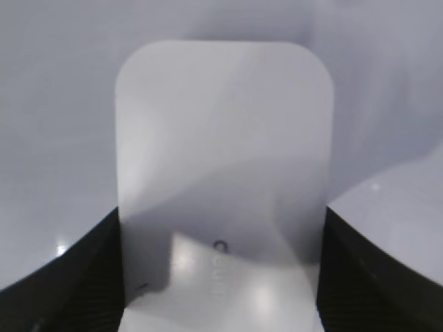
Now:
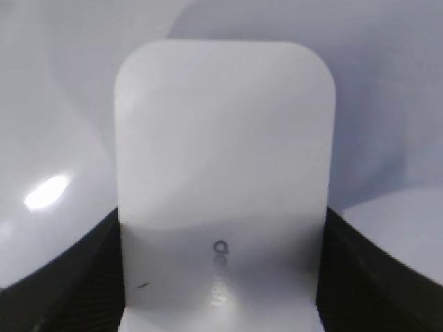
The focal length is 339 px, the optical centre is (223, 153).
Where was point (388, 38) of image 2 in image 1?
[45, 109]
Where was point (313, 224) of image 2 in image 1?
moved
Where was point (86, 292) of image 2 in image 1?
on the gripper
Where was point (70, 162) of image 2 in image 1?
out of view
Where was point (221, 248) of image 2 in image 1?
moved
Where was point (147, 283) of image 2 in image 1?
moved
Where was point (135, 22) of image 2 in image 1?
out of view
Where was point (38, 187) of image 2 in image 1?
out of view
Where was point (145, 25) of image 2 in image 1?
out of view
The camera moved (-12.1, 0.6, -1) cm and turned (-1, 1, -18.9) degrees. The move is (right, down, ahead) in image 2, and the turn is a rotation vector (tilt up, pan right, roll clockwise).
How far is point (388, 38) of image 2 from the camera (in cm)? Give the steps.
In image 1: (45, 109)
Lens distortion: small
Without the rotation = (45, 109) rotated by (1, -1, 18.9) degrees = (62, 46)
Disparity in x = 62 − 388 = -326 px
Pixels from centre = 62 − 223 = -161 px
Depth = (focal length × move right − pixels from centre × move ahead) / disparity = (339 × (-12.1) − (-161) × (-1)) / (-326) = (-4101.9 − 161) / (-326) = -4262.9 / (-326) = 13.1 cm
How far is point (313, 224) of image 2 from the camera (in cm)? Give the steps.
In image 1: it moved, so can't triangulate
Depth ≈ 10.0 cm
